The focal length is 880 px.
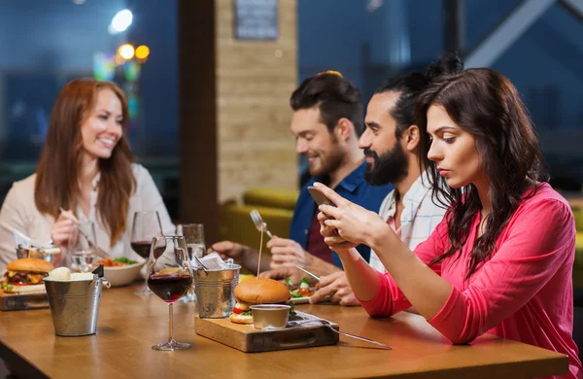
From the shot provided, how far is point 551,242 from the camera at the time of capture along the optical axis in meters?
2.07

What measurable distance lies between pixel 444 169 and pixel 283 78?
5758mm

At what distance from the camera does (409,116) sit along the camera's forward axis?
3256 millimetres

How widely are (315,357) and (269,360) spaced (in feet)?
0.33

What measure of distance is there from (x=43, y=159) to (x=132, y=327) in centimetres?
183

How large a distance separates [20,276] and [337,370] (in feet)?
4.39

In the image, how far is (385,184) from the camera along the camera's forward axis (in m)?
3.31

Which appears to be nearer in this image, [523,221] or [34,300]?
[523,221]

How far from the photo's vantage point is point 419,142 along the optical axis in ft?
8.17

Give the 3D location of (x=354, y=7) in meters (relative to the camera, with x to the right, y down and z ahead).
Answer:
(0.83, -2.41, 11.70)

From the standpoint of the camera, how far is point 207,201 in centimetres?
821

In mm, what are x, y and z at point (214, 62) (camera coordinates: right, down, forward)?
(-677, -1111, 7742)

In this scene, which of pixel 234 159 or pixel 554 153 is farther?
pixel 554 153

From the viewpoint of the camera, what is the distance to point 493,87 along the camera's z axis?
2.19m

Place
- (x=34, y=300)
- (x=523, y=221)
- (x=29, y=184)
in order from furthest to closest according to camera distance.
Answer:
1. (x=29, y=184)
2. (x=34, y=300)
3. (x=523, y=221)

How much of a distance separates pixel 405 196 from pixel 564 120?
36.0 ft

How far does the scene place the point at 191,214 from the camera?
8500 mm

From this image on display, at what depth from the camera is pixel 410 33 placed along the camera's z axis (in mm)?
11930

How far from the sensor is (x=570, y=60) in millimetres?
12180

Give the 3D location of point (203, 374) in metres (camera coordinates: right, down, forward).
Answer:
(-0.17, 0.36, 1.71)

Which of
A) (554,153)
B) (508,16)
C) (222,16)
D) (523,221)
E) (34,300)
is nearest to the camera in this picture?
(523,221)

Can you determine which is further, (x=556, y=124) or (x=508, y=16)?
(x=556, y=124)

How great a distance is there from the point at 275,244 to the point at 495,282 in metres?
1.15
